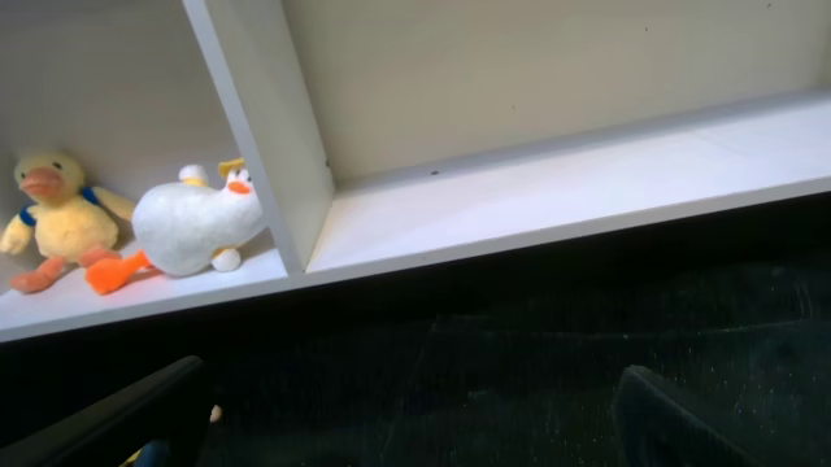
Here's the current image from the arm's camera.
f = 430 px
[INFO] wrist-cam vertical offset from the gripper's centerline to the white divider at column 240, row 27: Up by 6.3 centimetres.
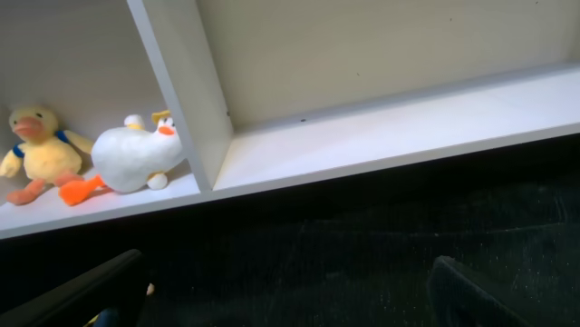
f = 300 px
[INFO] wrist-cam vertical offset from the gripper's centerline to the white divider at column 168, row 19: Up by 6.3 centimetres.
